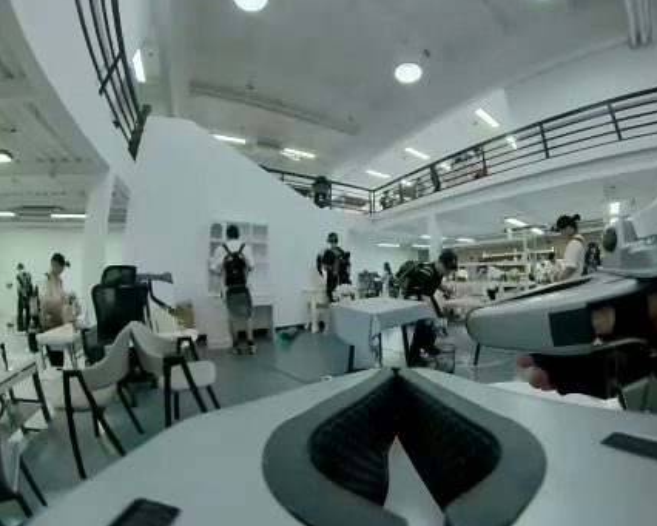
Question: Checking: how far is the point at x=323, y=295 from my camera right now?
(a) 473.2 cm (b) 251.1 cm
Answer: a

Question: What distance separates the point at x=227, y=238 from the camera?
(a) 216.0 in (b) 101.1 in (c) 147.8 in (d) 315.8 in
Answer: c

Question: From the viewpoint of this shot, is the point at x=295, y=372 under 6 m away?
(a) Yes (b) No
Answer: a

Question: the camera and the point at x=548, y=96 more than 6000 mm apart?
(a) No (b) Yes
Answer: a

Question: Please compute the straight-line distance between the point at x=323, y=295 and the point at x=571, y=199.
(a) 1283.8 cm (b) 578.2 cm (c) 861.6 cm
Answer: b

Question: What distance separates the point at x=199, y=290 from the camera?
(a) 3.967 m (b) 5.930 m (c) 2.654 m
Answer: a

